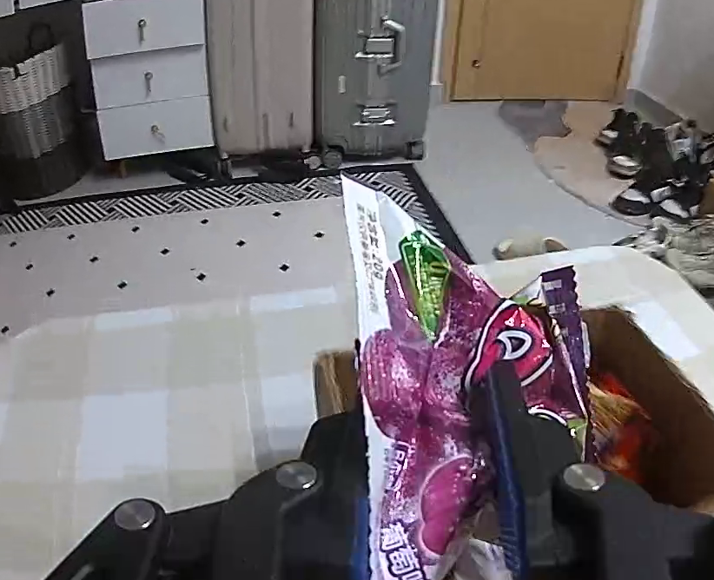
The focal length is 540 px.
Query: If I'm looking through this camera, how far away is the point at (x=546, y=23), in m? Return JSON.
Result: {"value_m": 2.37}
Query: If I'm looking through this camera, how far away is the point at (x=428, y=37), in m? Return JSON.
Result: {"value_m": 1.66}
Query: If I'm looking through this camera, how far away is the point at (x=104, y=53), in m? Return JSON.
Result: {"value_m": 1.44}
Query: If I'm looking through this camera, how far away is the point at (x=65, y=132), in m? Return JSON.
Result: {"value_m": 1.64}
